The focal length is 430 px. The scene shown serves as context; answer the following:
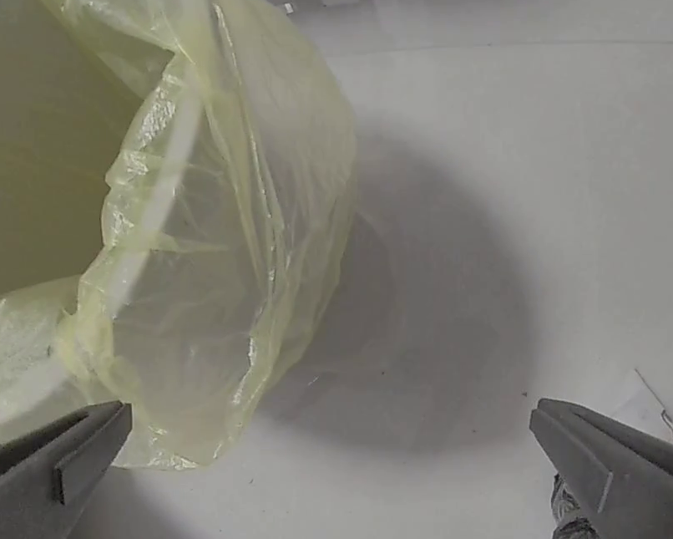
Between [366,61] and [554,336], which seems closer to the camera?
[554,336]

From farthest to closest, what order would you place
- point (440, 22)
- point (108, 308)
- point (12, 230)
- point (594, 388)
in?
point (440, 22)
point (594, 388)
point (12, 230)
point (108, 308)

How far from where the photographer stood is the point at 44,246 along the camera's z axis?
24.9 cm

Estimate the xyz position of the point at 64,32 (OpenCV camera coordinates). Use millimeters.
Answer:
(-155, -128, 194)

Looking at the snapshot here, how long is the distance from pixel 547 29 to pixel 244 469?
1.500 feet

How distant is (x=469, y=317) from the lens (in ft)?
1.04

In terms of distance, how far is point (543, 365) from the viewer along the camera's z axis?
298mm

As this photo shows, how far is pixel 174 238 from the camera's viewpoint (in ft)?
0.31

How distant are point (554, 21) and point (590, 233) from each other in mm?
196

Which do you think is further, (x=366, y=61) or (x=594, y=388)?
(x=366, y=61)

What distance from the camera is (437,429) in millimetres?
311

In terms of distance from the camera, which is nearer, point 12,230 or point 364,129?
point 12,230

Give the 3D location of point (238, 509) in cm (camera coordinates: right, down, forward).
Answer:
(-7.9, 20.0, 33.8)

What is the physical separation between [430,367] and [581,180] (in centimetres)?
18.3

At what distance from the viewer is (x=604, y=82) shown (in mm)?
307

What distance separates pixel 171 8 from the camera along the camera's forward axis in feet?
0.39

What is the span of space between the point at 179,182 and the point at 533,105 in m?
0.32

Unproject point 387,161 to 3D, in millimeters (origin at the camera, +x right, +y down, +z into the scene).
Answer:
(43, -88, 347)

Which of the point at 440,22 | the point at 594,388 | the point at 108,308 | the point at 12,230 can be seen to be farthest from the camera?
the point at 440,22

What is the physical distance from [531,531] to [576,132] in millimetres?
304

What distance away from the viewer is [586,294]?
29.6 cm

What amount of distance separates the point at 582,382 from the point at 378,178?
0.722ft

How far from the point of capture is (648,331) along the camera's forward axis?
0.28 m
